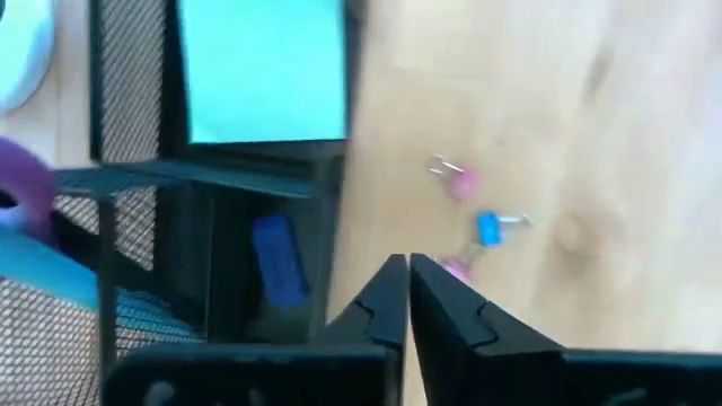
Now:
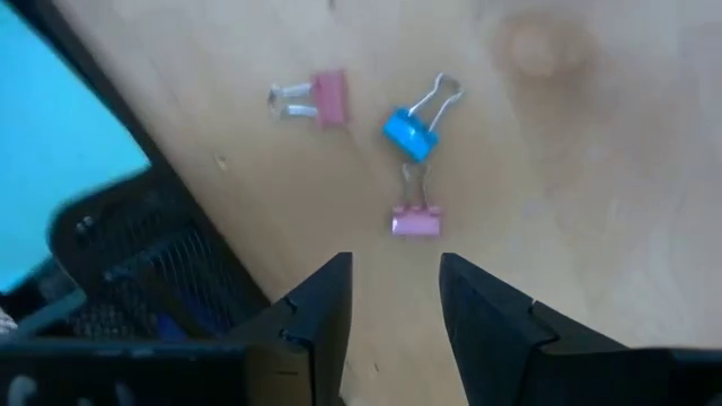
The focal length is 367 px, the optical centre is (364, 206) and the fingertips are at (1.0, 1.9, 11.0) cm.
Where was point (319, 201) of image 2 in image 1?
[412, 226]
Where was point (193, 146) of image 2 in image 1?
[371, 147]
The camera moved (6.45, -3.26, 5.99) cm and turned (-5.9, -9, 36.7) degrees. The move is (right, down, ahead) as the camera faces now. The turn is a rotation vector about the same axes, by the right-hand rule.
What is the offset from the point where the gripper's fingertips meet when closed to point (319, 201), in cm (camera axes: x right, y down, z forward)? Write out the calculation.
Same point in image 1: (412, 226)
Lens distortion: small
With the camera's turn undone = (412, 226) rotated by (5.9, 9, -36.7) degrees = (459, 138)
Shift in x = 459 - 319 = 140 px
Pixels from centre = 459 - 364 = 95 px
Depth = (focal length × move right - pixels from centre × move ahead) / shift = (367 × 6.45 - 95 × 5.99) / 140 = (2367.15 - 569.05) / 140 = 1798.1 / 140 = 12.8 cm
Right of the camera = (x - centre x) × depth / focal length = (319 - 364) × 12.8 / 367 = -1.6 cm
Down from the camera = (y - centre y) × depth / focal length = (201 - 206) × 12.8 / 367 = -0.2 cm
Offset = (right, down, depth) - fingertips = (-1.6, -0.2, 12.8) - (1.0, 1.9, 11.0) = (-2.6, -2.1, 1.8) cm
Is that point where the fingertips would close? no
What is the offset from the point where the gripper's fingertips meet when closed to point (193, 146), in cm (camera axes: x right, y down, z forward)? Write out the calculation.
Same point in image 1: (371, 147)
Lens distortion: small
With the camera's turn undone = (371, 147) rotated by (5.9, 9, -36.7) degrees = (376, 99)
Shift in x = 376 - 193 = 183 px
Pixels from centre = 376 - 364 = 12 px
Depth = (focal length × move right - pixels from centre × move ahead) / shift = (367 × 6.45 - 12 × 5.99) / 183 = (2367.15 - 71.88) / 183 = 2295.27 / 183 = 12.5 cm
Right of the camera = (x - centre x) × depth / focal length = (193 - 364) × 12.5 / 367 = -5.8 cm
Down from the camera = (y - centre y) × depth / focal length = (146 - 206) × 12.5 / 367 = -2.0 cm
Offset = (right, down, depth) - fingertips = (-5.8, -2.0, 12.5) - (1.0, 1.9, 11.0) = (-6.8, -3.9, 1.5) cm
Is that point where the fingertips would close? no
